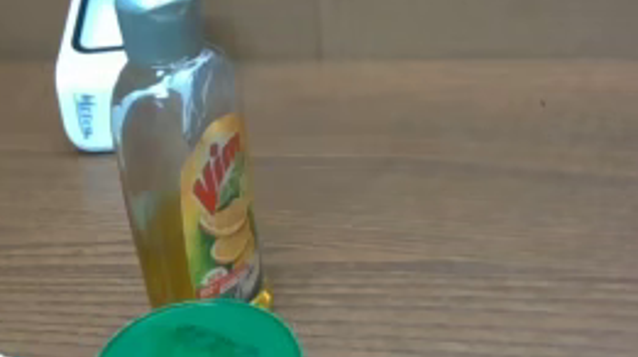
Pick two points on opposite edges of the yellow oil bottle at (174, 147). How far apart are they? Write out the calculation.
Physical span ≈ 5.1 cm
Endpoints: (118, 155), (247, 137)
Span in the image = √((247 - 118)² + (155 - 137)²) = 130 px
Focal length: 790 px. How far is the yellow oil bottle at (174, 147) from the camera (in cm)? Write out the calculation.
Depth = focal length × physical span / span in the image = 790 × 5.1 / 130 = 31.0 cm
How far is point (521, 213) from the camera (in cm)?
42.1
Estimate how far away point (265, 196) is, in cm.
47.1
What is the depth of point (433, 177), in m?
0.464
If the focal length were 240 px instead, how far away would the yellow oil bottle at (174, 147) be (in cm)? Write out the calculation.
Depth = focal length × physical span / span in the image = 240 × 5.1 / 130 = 9.4 cm
